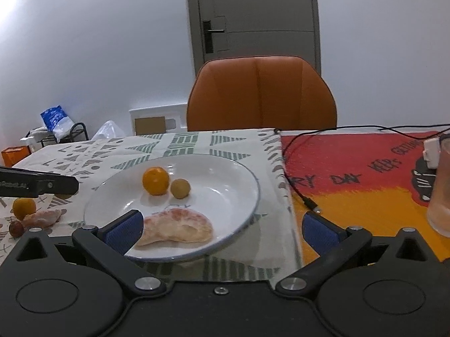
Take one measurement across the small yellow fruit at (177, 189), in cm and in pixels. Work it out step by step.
Actual size ≈ 2.6 cm
Edge pixels: (172, 194), (188, 182)
Apparent size = √((188 − 172)² + (194 − 182)²) = 20 px
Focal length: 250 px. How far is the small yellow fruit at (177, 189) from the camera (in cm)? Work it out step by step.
Distance = focal length × actual size / apparent size = 250 × 2.6 / 20 = 32.5 cm
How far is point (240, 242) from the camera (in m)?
0.244
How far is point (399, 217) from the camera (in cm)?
24.5
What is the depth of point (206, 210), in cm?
29.3
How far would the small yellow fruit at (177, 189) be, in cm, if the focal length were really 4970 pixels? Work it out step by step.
Distance = focal length × actual size / apparent size = 4970 × 2.6 / 20 = 646.1 cm
